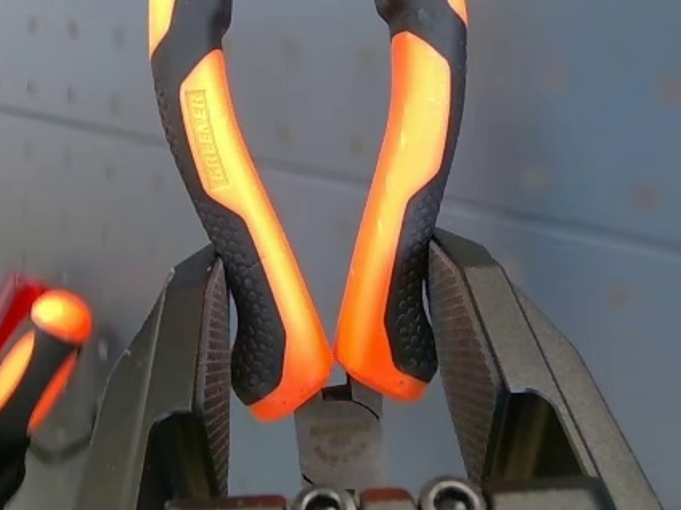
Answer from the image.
the point at column 386, row 64 camera depth (metres) = 0.173
the point at column 537, row 465 distance from lens (metres) = 0.083
closer one (the point at column 562, row 111, the point at column 126, row 74) = point at column 562, row 111
camera range to the point at column 224, row 188 (metres) = 0.101
the point at column 180, row 226 depth (metres) = 0.216
